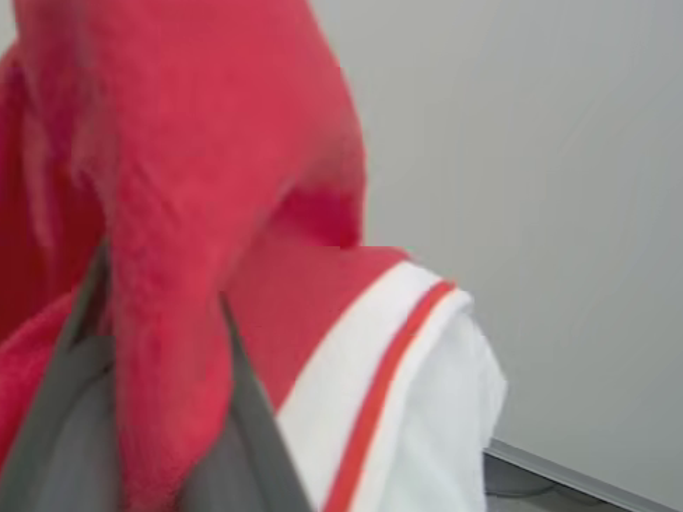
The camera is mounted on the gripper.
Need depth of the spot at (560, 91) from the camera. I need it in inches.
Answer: around 20.4 inches
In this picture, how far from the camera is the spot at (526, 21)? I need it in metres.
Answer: around 0.499 metres
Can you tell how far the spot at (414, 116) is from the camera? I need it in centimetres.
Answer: around 55.3 centimetres
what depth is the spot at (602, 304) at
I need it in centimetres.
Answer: around 59.3 centimetres
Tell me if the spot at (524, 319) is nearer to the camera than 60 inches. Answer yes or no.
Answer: yes
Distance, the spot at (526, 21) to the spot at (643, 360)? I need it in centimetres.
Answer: around 28.2 centimetres
